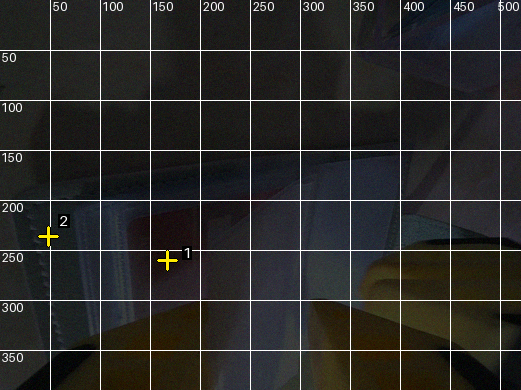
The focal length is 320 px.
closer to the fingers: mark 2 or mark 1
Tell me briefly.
Pretty sure it's mark 1.

